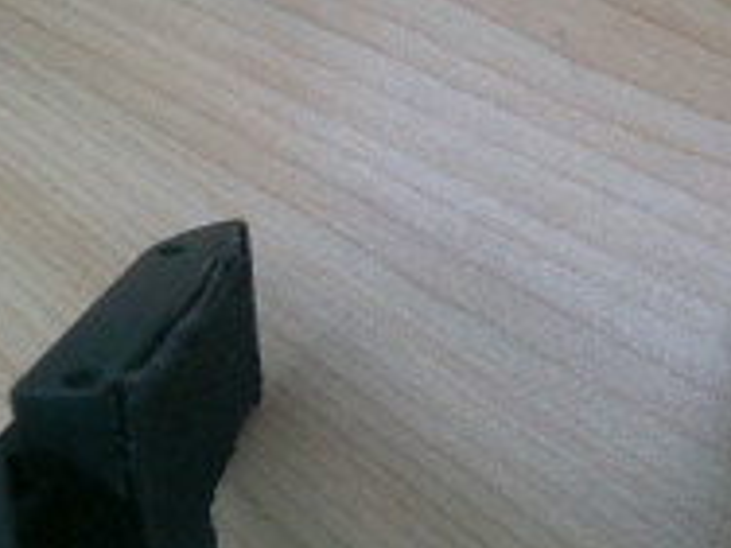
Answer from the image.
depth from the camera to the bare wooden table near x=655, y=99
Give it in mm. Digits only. 122
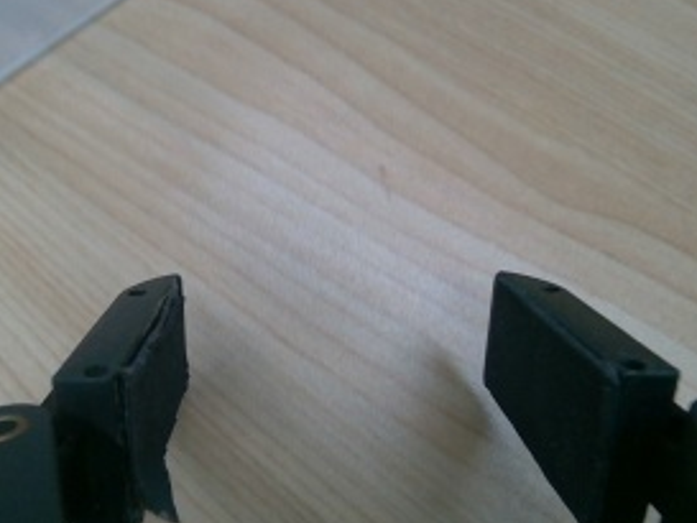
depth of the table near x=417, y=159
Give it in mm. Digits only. 138
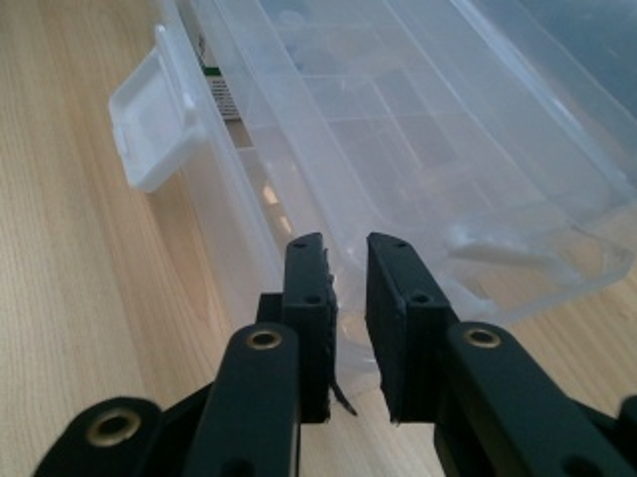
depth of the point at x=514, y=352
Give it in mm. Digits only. 68
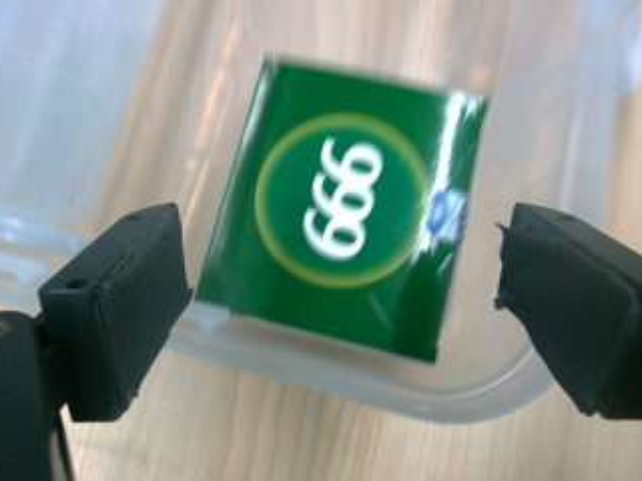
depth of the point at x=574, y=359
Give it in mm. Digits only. 82
